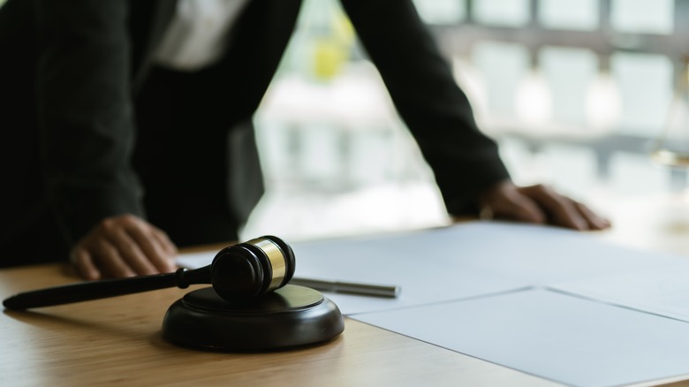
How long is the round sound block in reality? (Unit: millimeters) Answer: 106 millimetres
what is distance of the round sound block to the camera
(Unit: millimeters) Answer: 921 millimetres
